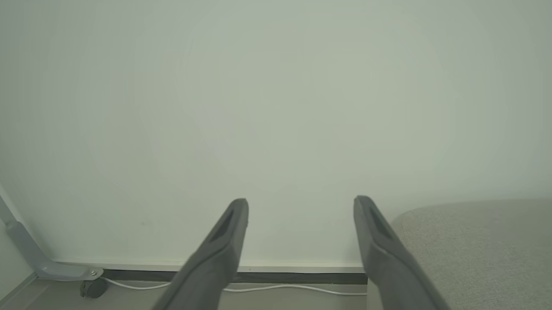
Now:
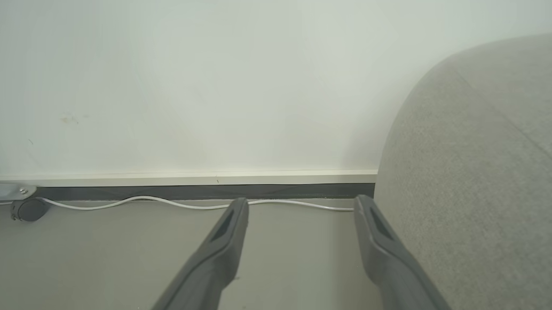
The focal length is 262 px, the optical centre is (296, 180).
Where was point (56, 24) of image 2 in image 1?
[156, 168]
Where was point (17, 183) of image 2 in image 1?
[87, 265]
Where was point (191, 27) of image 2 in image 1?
[246, 174]
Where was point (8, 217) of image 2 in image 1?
[78, 294]
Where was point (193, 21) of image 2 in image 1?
[248, 171]
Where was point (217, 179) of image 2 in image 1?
[248, 268]
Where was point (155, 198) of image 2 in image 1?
hidden
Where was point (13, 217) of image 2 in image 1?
[82, 294]
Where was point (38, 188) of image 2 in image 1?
[104, 270]
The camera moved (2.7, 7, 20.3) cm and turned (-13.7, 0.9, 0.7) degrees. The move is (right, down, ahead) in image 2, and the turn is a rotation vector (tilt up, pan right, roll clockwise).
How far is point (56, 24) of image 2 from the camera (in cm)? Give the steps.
Same point in image 1: (156, 168)
Lens distortion: too large to triangulate
Estimated depth: about 38.5 cm
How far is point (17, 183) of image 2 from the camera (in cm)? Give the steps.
Same point in image 1: (87, 265)
Lens distortion: too large to triangulate
Estimated depth: about 61.1 cm
